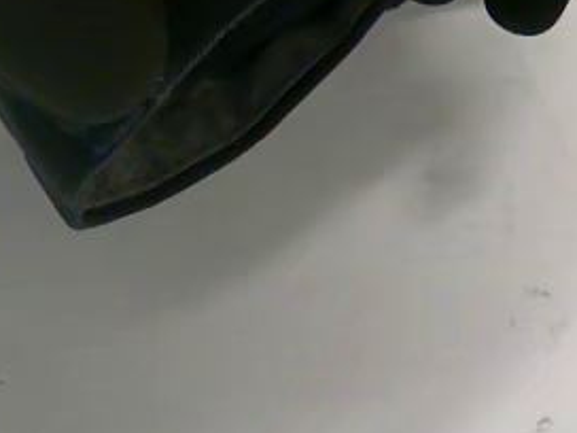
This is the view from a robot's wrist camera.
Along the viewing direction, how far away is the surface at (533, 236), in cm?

about 23.4 cm

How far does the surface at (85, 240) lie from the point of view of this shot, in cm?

about 18.5 cm

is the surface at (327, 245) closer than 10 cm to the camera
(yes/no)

no

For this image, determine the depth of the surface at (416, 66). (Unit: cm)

about 23.0 cm

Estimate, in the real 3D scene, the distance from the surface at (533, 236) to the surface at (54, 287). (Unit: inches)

about 5.1 in

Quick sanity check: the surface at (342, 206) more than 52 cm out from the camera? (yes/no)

no

